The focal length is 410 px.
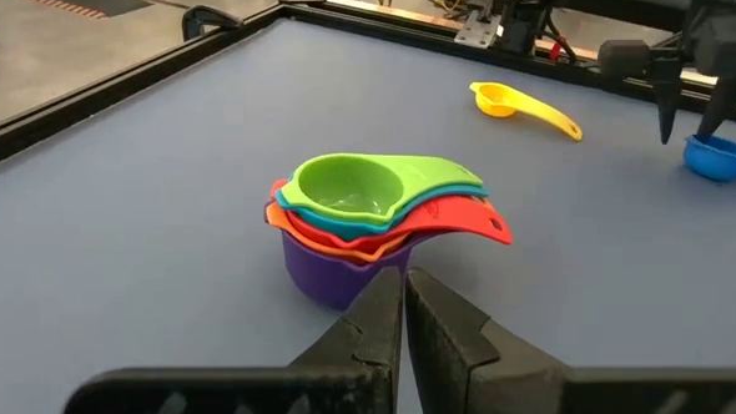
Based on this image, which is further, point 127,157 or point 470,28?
point 470,28

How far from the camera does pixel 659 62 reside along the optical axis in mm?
385

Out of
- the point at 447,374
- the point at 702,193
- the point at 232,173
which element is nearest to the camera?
the point at 447,374

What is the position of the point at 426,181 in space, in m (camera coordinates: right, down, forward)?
(0.033, -0.014, 0.230)

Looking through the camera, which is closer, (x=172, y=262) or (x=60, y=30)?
(x=172, y=262)

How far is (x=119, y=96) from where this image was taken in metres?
0.40

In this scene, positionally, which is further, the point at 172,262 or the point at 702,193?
the point at 702,193

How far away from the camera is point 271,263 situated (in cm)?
26.5

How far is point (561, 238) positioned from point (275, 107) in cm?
30.0

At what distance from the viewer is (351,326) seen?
0.232 feet

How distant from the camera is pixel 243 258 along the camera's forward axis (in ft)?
0.88

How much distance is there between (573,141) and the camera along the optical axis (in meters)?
0.43

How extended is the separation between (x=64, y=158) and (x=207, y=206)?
136 millimetres

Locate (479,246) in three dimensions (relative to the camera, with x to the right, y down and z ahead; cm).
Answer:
(8.2, 2.9, 29.8)

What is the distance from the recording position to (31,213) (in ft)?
0.91

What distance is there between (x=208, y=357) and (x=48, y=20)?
3785mm

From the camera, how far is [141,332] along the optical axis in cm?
21.9

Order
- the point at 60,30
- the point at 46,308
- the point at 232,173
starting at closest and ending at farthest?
the point at 46,308 → the point at 232,173 → the point at 60,30

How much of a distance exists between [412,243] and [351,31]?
50.4cm

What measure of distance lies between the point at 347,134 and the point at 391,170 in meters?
0.17

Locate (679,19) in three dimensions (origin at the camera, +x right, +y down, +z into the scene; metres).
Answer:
(0.609, -0.367, 0.791)

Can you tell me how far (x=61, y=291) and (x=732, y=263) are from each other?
0.47m

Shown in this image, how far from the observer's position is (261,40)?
1.847ft
